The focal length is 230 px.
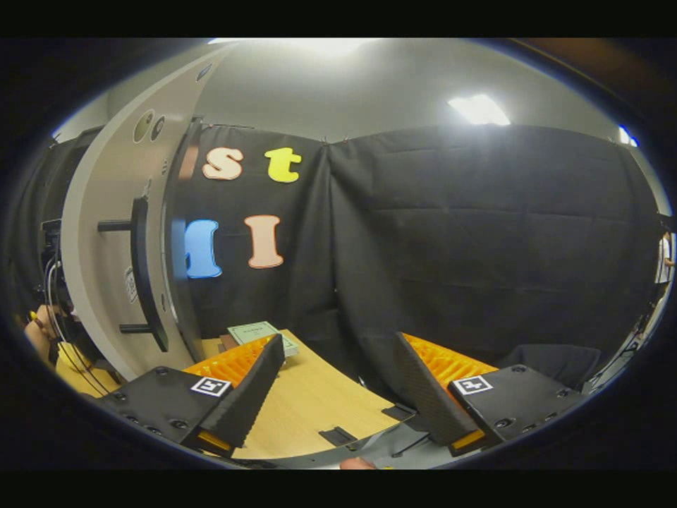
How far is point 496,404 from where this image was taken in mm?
51

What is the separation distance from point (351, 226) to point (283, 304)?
558 mm

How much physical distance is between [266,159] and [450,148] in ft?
2.817

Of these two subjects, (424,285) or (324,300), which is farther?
(324,300)

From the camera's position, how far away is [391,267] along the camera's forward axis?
97.7cm

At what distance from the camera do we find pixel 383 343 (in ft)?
3.291

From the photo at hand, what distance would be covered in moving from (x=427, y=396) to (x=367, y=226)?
3.270 ft

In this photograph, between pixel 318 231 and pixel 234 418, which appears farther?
pixel 318 231

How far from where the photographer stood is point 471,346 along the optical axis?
73.4 cm

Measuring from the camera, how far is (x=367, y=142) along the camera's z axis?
1.044 metres

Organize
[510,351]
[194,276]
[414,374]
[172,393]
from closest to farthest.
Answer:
[172,393]
[414,374]
[510,351]
[194,276]

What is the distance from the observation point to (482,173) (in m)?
0.691

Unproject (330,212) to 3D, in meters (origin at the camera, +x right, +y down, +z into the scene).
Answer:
(-0.040, -0.249, 1.205)

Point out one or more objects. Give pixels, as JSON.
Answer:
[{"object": "greenish book", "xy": [255, 331]}, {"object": "wooden table", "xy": [308, 409]}, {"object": "door", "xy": [111, 233]}]

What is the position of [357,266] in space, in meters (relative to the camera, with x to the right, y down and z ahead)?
(0.093, 0.064, 1.094)

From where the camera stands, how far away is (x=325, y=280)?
1.206 meters

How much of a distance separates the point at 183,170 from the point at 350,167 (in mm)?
873

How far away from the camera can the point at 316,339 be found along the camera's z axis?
3.944 feet
